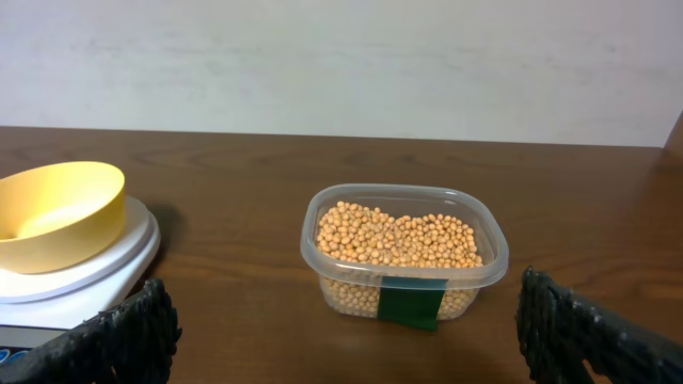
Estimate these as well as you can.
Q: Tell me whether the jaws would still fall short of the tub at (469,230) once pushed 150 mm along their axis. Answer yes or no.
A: yes
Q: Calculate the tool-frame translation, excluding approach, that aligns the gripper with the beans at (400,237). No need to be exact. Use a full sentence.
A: The sideways and vertical offset from the gripper's axis to the beans at (400,237) is 54 mm right and 94 mm down.
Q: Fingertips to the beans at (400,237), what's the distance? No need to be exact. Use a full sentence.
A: The beans at (400,237) sit 219 mm from the gripper's fingertips.
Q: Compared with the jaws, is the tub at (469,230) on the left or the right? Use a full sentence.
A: The tub at (469,230) lies to the gripper's right.
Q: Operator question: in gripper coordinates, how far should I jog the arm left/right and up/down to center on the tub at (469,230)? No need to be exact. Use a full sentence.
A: The in-plane displacement from the gripper axis to the tub at (469,230) amounts to 117 mm right and 93 mm down.
